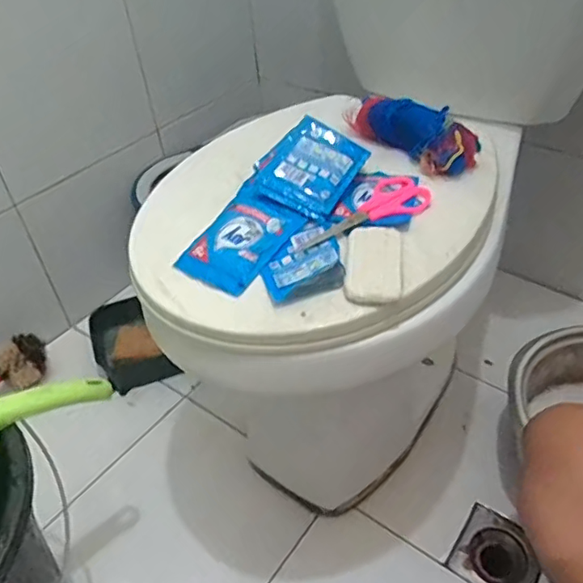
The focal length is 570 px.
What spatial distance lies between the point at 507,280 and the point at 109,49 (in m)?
0.90

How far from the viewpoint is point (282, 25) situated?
1171mm

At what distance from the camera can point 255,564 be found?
789mm

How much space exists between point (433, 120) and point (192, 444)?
58.9cm

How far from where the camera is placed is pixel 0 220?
960 millimetres

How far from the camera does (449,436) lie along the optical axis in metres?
0.94

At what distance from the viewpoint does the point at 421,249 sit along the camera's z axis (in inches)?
20.45

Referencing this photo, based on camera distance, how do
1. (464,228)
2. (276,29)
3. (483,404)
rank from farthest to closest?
(276,29), (483,404), (464,228)

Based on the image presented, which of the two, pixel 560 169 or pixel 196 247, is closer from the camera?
pixel 196 247

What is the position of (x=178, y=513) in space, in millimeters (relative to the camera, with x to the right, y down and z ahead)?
(-160, 315, 835)

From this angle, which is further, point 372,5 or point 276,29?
point 276,29

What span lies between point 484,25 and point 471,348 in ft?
1.76

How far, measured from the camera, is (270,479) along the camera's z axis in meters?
0.85

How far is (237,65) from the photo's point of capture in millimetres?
1334

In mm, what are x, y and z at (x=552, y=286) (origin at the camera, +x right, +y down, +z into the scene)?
(523, -10, 1115)

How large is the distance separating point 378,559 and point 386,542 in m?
0.02

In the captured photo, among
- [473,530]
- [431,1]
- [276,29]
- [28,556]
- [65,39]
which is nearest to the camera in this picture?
[28,556]

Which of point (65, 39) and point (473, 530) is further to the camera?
point (65, 39)

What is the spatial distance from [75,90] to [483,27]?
75.2 centimetres

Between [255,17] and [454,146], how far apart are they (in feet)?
2.70

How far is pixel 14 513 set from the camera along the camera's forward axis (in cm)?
48.9

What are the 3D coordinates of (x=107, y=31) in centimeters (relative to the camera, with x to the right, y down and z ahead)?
(-33.5, -47.7, 103.9)

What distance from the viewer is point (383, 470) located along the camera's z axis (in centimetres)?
85.2
